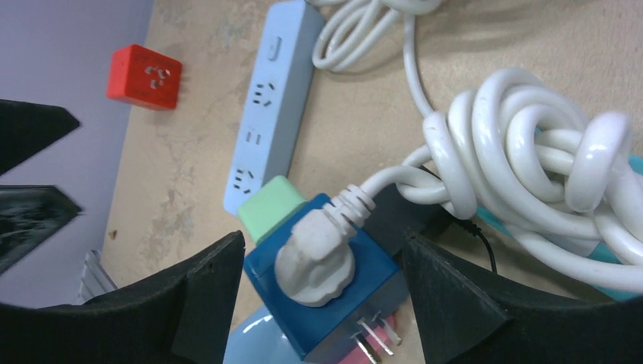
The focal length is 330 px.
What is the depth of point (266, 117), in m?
0.251
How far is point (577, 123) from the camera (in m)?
0.102
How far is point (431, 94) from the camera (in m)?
0.200
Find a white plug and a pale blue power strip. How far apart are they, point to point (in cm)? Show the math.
White plug: at (315, 259), depth ≈ 12.3 cm
Pale blue power strip: at (282, 73), depth ≈ 24.5 cm
Gap in the image plane ≈ 11.5 cm
Depth gap = 24.5 − 12.3 = 12.2 cm
Straight-line distance = √(gap in the image plane² + depth gap²) = √(11.5² + 12.2²) = 16.8 cm
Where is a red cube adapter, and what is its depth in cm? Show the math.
Position in the image: (143, 81)
Opposite edges: (138, 105), (151, 51)
Size in the image = √((151 − 138)² + (105 − 51)²) = 56 px
True size ≈ 6.4 cm
Depth = focal length × true size / size in the image = 330 × 6.4 / 56 = 37.7 cm
